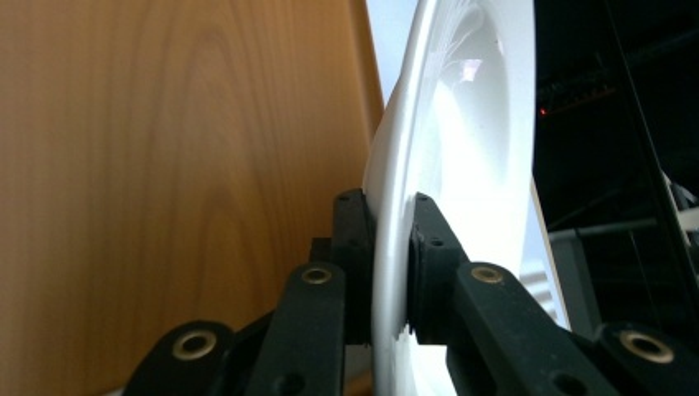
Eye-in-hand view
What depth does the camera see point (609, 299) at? Looks like 1.458 m.
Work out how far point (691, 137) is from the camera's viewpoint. That's 1.154 m.
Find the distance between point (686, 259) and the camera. Maybe 1.041 m.
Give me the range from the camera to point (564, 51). It's roughly 1.455 m from the lens.
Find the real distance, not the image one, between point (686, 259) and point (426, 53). I get 1.386 m.
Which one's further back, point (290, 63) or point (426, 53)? Point (290, 63).
